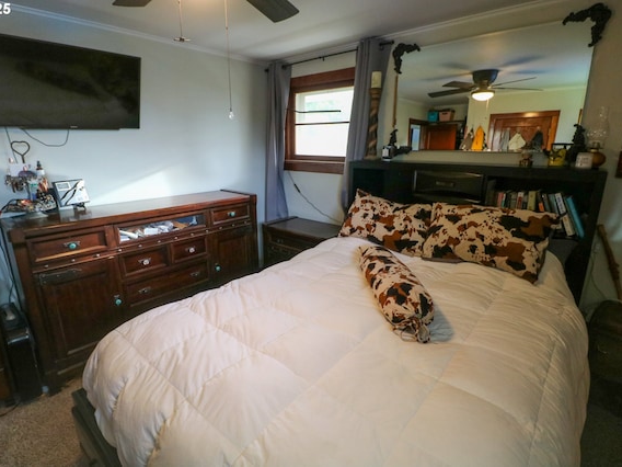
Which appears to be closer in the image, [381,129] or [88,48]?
[88,48]

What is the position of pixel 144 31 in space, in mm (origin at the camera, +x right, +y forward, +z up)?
(-1333, 2516, 1613)

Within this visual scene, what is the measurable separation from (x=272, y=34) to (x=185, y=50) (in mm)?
861

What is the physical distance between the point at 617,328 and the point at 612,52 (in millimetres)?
1612

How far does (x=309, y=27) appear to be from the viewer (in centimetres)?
245

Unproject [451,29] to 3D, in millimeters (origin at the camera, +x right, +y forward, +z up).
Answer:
(1067, 2387, 1547)

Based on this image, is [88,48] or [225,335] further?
[88,48]

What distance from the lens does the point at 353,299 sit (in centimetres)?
151

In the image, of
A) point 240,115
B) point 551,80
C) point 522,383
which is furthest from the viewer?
point 240,115

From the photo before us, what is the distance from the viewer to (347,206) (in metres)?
3.00

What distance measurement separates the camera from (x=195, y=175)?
3168 mm

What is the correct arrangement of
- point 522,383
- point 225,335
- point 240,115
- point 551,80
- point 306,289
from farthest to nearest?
point 240,115
point 551,80
point 306,289
point 225,335
point 522,383

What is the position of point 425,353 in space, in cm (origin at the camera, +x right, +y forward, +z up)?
(41, 112, -43)

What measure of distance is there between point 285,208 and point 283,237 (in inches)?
26.3

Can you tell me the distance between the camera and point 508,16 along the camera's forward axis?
214 centimetres

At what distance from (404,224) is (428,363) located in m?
1.36

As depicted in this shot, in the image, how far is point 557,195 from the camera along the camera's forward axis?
2019mm

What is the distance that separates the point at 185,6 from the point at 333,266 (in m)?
1.91

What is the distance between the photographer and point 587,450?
1.56m

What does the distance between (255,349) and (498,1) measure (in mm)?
2545

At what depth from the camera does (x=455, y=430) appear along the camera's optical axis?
80 cm

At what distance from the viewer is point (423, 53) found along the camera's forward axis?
254cm

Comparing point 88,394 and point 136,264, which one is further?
point 136,264
